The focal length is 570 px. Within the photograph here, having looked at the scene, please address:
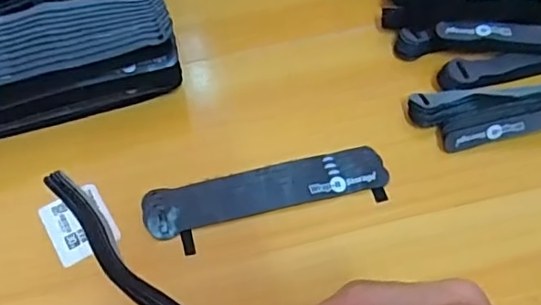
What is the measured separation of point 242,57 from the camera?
58.8 centimetres

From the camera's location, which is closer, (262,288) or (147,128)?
(262,288)

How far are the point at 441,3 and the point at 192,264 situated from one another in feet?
1.07

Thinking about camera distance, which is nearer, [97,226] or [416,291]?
[416,291]

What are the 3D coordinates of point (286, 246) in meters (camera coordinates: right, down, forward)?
(0.012, 0.074, 0.456)

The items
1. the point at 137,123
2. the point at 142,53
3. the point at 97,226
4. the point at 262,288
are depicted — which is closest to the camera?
the point at 97,226

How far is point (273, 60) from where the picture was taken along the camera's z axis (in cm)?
58.8

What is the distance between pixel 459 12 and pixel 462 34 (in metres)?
0.03

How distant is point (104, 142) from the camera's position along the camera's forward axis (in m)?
0.54

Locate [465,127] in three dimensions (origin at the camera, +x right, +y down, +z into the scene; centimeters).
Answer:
(16.6, -2.2, 49.4)

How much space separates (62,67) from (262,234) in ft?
0.71

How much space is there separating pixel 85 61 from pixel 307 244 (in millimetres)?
238

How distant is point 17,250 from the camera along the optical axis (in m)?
0.45

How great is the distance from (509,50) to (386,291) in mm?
365

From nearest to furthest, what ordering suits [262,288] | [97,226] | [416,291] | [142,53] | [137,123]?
1. [416,291]
2. [97,226]
3. [262,288]
4. [142,53]
5. [137,123]

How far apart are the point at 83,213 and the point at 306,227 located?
0.644ft

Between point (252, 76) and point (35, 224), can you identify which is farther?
point (252, 76)

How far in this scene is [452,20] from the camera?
1.750ft

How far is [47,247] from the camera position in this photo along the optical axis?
45.6 centimetres

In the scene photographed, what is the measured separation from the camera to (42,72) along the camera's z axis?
1.529 feet

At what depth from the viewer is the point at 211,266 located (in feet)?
1.46

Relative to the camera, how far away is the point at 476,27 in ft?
1.71

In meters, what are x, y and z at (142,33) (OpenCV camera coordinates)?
(-0.108, -0.100, 0.474)
